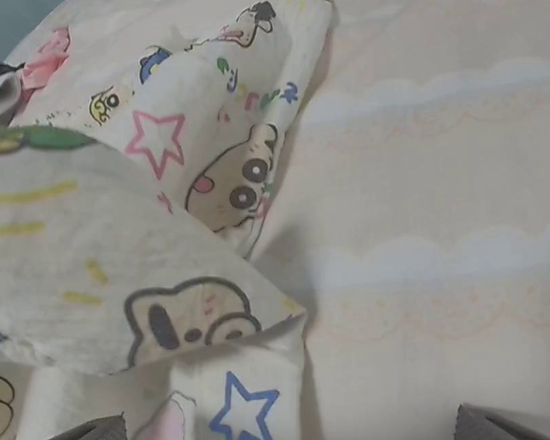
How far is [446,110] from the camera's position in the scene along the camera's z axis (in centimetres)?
12.5

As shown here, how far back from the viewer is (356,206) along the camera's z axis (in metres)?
0.126

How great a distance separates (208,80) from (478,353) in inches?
5.23

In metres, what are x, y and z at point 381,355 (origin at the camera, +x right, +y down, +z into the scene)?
(0.031, 0.040, 0.097)

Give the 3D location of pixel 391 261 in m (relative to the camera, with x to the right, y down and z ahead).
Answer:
(0.038, 0.013, 0.110)

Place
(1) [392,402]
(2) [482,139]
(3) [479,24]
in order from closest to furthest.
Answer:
(1) [392,402] < (2) [482,139] < (3) [479,24]

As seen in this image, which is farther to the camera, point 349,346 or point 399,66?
point 399,66

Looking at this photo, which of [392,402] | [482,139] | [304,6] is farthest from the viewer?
[304,6]

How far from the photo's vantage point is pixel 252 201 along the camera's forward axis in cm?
14.1

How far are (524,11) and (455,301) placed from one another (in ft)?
0.487

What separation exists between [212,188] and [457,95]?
10.3cm

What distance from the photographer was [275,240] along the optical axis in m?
0.135

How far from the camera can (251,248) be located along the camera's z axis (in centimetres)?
13.8

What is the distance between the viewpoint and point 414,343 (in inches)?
3.72

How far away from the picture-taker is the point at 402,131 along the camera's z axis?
129mm

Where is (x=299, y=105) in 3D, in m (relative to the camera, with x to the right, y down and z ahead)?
(0.011, -0.052, 0.157)

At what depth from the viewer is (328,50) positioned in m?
0.174

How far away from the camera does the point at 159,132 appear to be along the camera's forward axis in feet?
0.388

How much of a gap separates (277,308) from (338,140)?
2.96 inches

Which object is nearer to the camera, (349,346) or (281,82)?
(349,346)

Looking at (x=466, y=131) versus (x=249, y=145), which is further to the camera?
(x=249, y=145)

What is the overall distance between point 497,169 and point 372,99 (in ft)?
0.195

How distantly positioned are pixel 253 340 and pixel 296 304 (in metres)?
0.018
